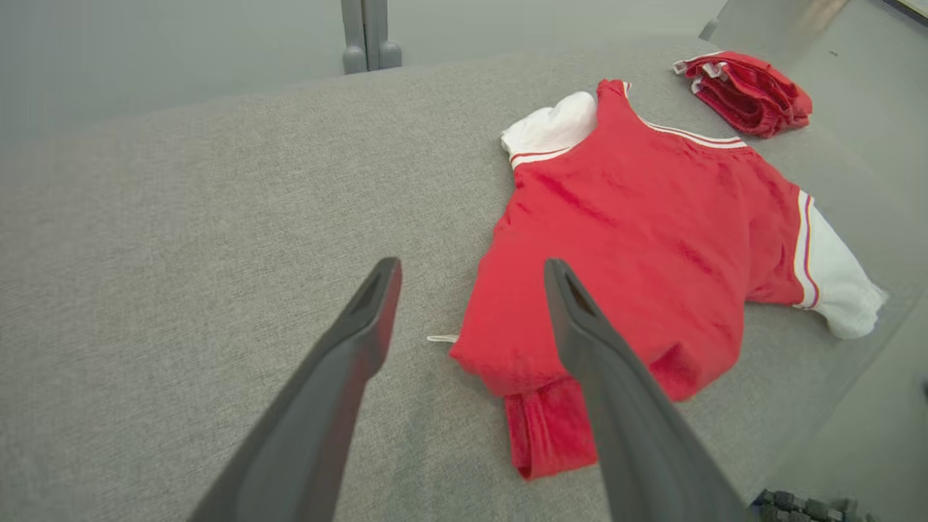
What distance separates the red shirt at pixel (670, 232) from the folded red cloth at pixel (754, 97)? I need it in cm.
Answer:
about 24.9cm
